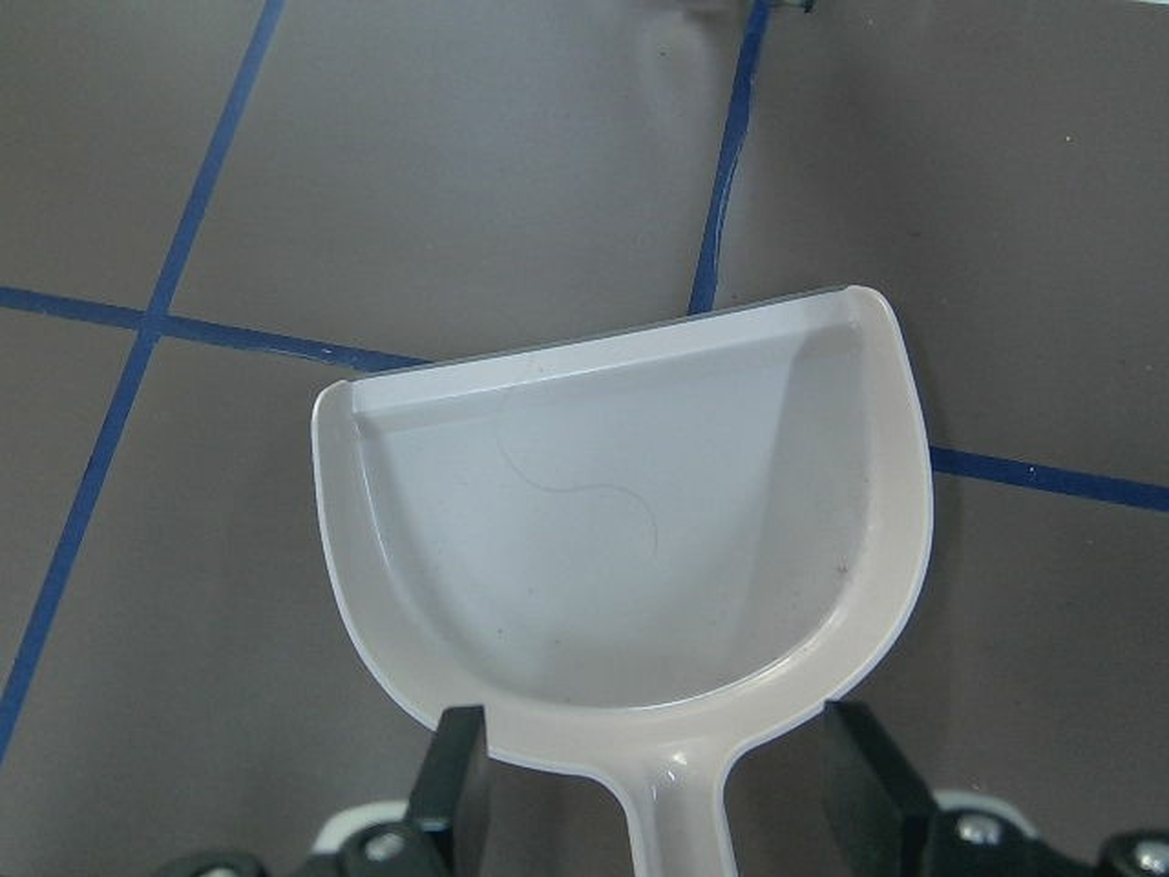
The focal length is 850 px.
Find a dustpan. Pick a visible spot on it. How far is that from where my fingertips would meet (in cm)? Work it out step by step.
Where the fingertips would meet: pixel (650, 744), depth ≈ 16.0 cm
Dustpan: pixel (643, 543), depth ≈ 33.8 cm
Forward = object depth - fingertip depth = 33.8 - 16.0 = 17.8 cm
Right of the fingertips ≈ 1.0 cm
Down from the fingertips ≈ -1.6 cm
Straight-line distance = √(forward² + right² + down²) = √(17.8² + 1.0² + (-1.6)²) = 17.9 cm
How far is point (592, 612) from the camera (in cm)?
33.2
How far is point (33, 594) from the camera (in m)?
0.362
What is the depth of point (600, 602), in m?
0.333
